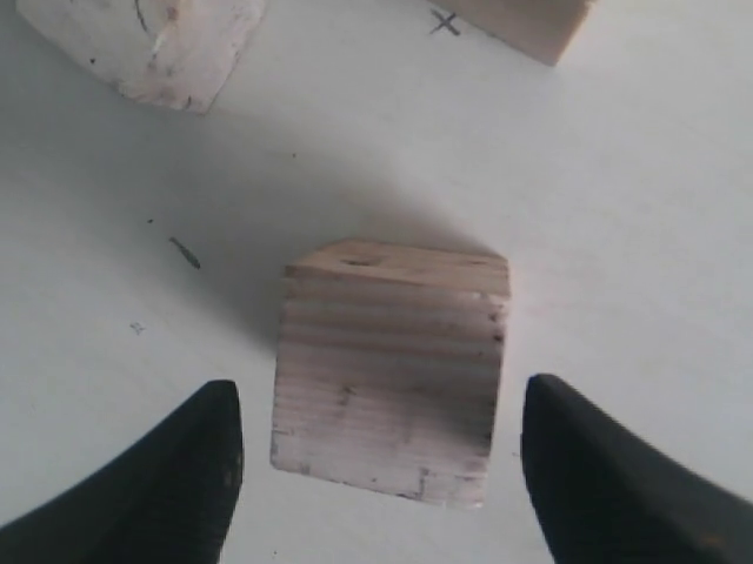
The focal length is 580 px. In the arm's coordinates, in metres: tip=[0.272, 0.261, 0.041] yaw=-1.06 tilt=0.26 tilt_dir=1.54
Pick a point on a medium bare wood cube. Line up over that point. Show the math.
Medium bare wood cube: pixel (388, 376)
Where the gripper would land: (389, 402)
Gap right in the image ≈ 0.000 m
Gap up in the image ≈ 0.006 m
Image right, in the arm's axes = (cos(yaw), sin(yaw)) = (cos(-1.06), sin(-1.06)) = (0.489, -0.872)
Image up, in the arm's axes = (-sin(yaw), cos(yaw)) = (0.872, 0.489)
Move = gap right * image right + gap up * image up = 0.000 * (0.489, -0.872) + 0.006 * (0.872, 0.489) = (0.005, 0.003) m
New position = tip + move = (0.272, 0.261) + (0.005, 0.003) = (0.277, 0.264) m
Length of the move = sqrt(0.005^2 + 0.003^2) = 0.006 m
Lined up already (within 0.02 m)? 0.006 < 0.02, so yes
